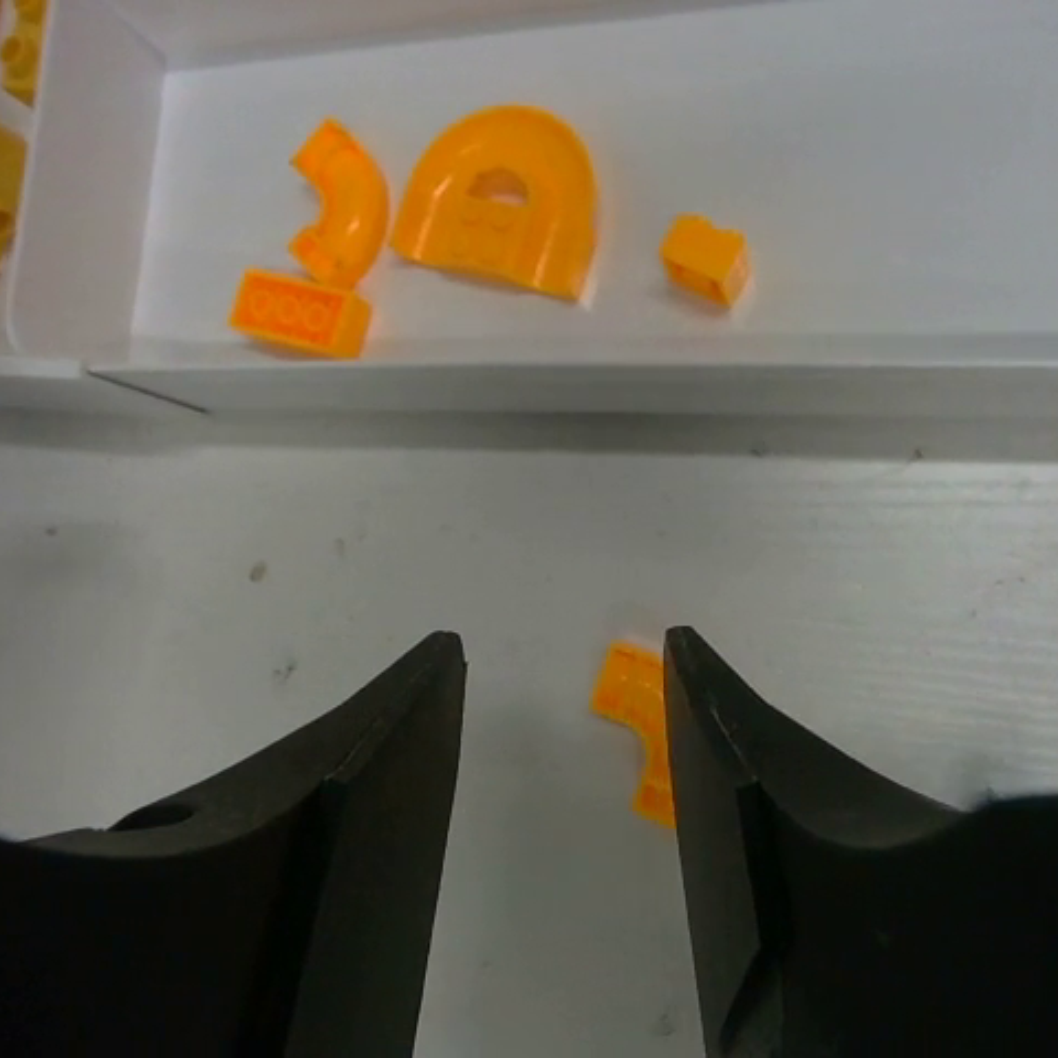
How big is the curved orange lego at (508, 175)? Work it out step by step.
Real size ≈ 4.1 cm
Opposite edges: (485, 277), (525, 105)
Apparent size = √((525 − 485)² + (277 − 105)²) = 177 px
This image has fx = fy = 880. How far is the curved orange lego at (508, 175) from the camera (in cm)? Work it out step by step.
Distance = focal length × real size ÷ apparent size = 880 × 4.1 ÷ 177 = 20.4 cm
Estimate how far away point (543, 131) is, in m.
0.199
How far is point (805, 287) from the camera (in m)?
0.189
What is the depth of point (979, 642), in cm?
17.4
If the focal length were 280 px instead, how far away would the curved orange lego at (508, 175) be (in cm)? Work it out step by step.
Distance = focal length × real size ÷ apparent size = 280 × 4.1 ÷ 177 = 6.5 cm
